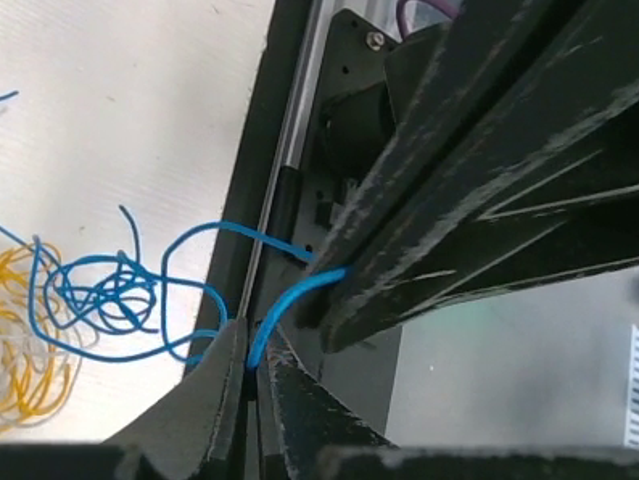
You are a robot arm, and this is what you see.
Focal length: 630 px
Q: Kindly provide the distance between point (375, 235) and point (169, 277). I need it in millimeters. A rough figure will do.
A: The distance is about 271 millimetres.
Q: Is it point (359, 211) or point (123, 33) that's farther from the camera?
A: Farther: point (123, 33)
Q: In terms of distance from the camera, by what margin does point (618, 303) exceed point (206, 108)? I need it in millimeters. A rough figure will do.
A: Close to 280 millimetres.
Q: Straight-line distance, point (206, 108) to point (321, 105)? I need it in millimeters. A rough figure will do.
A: It's about 88 millimetres.
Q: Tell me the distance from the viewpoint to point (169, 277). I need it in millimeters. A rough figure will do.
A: About 374 millimetres.
